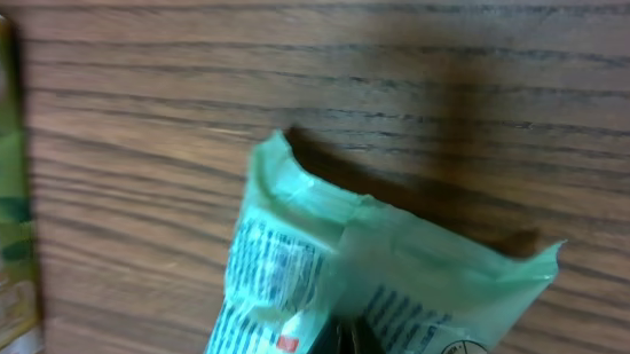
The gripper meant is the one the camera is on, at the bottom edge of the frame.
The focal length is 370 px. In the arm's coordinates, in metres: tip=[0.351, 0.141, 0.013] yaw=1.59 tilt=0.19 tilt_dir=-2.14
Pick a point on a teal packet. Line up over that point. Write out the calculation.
Teal packet: at (335, 254)
Spot straight below the gripper: (357, 292)
Gap right in the picture ≈ -0.003 m
Gap up in the picture ≈ 0.021 m
Picture right, in the arm's axes = (cos(yaw), sin(yaw)) = (cos(1.59), sin(1.59)) = (-0.019, 1.000)
Picture up, in the arm's axes = (-sin(yaw), cos(yaw)) = (-1.000, -0.019)
Move = gap right × picture right + gap up × picture up = -0.003 × (-0.019, 1.000) + 0.021 × (-1.000, -0.019) = (-0.021, -0.003) m
Goal = tip + move = (0.351, 0.141) + (-0.021, -0.003) = (0.330, 0.138) m
Distance to move = √((-0.021)² + (-0.003)²) = 0.021 m
Lined up before moving (within 0.02 m)? 0.021 ≥ 0.02, so no
